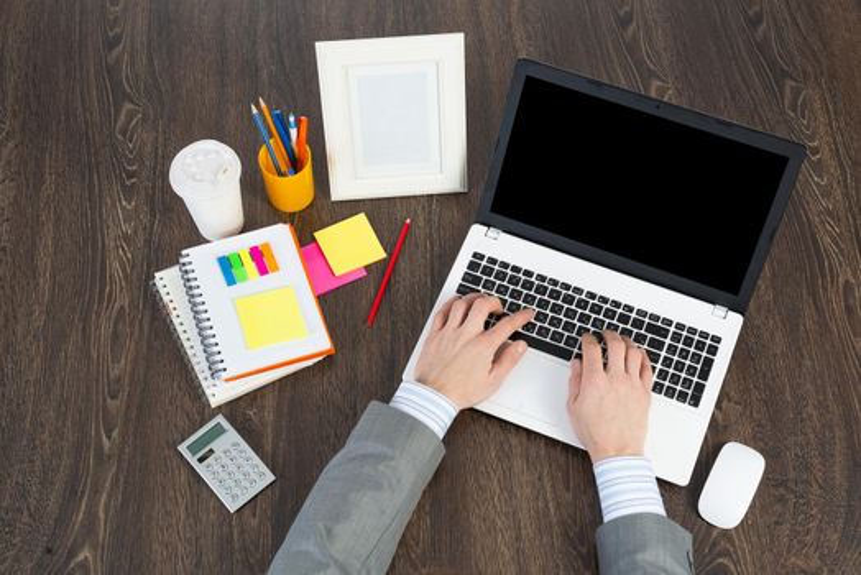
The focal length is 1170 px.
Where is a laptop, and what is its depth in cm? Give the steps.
Pixel: (621, 247)
Edge pixels: (612, 86), (661, 477)
Size in the image = sqrt((661 - 612)^2 + (477 - 86)^2) = 394 px
Actual size: about 51.7 cm
Depth = focal length * actual size / size in the image = 1170 * 51.7 / 394 = 153.5 cm
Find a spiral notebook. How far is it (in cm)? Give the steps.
Pixel: (245, 311)
Edge pixels: (221, 240), (270, 380)
Size in the image = sqrt((270 - 221)^2 + (380 - 240)^2) = 148 px
Actual size: about 19.4 cm
Depth = focal length * actual size / size in the image = 1170 * 19.4 / 148 = 153.4 cm
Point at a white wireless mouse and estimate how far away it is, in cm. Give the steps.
Pixel: (732, 485)
Edge pixels: (713, 524), (746, 446)
Size in the image = sqrt((746 - 713)^2 + (524 - 446)^2) = 85 px
Actual size: about 10.7 cm
Depth = focal length * actual size / size in the image = 1170 * 10.7 / 85 = 147.3 cm
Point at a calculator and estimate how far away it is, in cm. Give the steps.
Pixel: (225, 462)
Edge pixels: (197, 431), (255, 495)
Size in the image = sqrt((255 - 197)^2 + (495 - 431)^2) = 86 px
Actual size: about 10.9 cm
Depth = focal length * actual size / size in the image = 1170 * 10.9 / 86 = 148.3 cm
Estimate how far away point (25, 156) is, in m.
1.681
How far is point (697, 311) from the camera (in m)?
1.554
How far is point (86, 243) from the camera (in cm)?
161.8
